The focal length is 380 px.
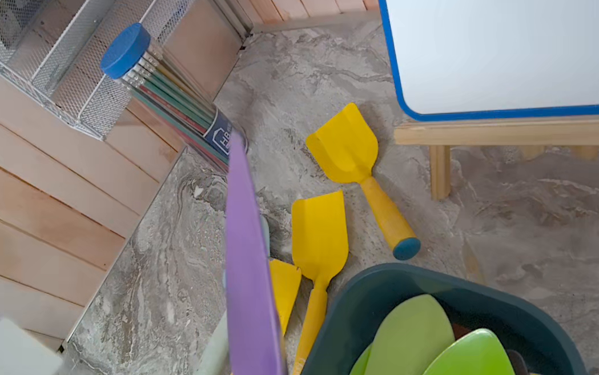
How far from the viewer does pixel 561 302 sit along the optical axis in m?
0.277

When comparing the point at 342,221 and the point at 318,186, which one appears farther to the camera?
the point at 318,186

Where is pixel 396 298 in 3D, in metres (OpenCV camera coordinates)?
(0.080, 0.087, 0.314)

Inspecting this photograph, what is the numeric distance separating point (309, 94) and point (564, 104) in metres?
0.352

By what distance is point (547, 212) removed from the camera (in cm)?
31.4

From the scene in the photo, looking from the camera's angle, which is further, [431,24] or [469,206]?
[469,206]

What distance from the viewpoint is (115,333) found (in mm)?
532

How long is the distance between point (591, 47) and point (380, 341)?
22.7cm

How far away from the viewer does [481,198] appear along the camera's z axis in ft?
1.150

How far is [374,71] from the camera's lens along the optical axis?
20.25 inches

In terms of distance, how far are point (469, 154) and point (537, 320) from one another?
19.0cm

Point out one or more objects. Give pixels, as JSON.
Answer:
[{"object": "storage box", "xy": [554, 360]}]

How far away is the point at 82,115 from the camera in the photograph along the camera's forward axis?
1.727 ft

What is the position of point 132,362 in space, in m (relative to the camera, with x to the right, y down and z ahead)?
(-0.222, 0.218, 0.486)

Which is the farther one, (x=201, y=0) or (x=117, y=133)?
(x=201, y=0)

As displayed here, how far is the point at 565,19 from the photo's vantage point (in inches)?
9.21

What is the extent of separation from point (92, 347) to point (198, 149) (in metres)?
0.316

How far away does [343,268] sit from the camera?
1.282 feet
